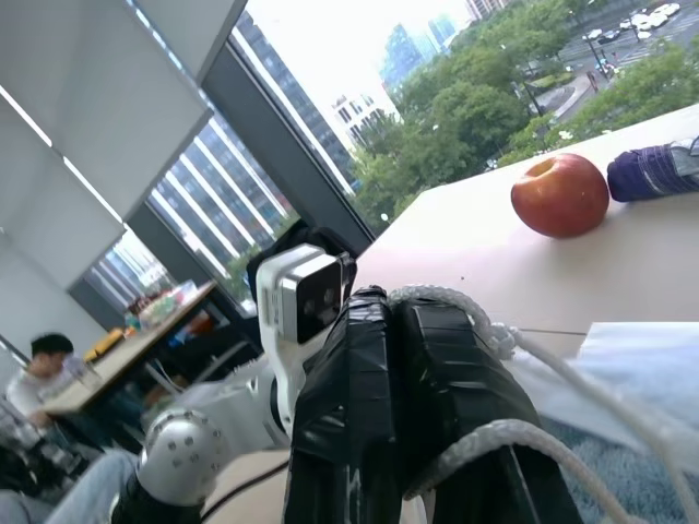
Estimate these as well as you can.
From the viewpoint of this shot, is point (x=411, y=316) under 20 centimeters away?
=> Yep
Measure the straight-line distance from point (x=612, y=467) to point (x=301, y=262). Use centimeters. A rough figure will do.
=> Somewhere around 21 centimeters.
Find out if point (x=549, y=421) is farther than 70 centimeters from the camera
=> Nope
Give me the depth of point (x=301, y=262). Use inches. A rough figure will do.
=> I'd say 10 inches.
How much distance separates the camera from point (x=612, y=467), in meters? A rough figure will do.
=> I'd estimate 0.24 meters.
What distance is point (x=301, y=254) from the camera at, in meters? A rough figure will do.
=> 0.25 meters from the camera.
